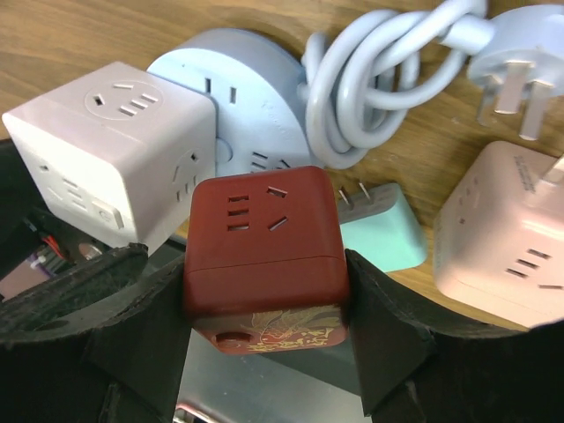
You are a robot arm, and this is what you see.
<question>Does a 3 cm opening suffice to grasp the red cube across its width?</question>
<answer>No.</answer>
<question>Checking: how far is the pale blue plug from my camera right now?</question>
<answer>18.6 cm.</answer>
<question>Please estimate how far the red cube at (267, 279) lies from the pale blue plug at (381, 228).</question>
<answer>9.5 cm.</answer>
<question>How far back from the lens is the red cube?</question>
<answer>11.1 cm.</answer>
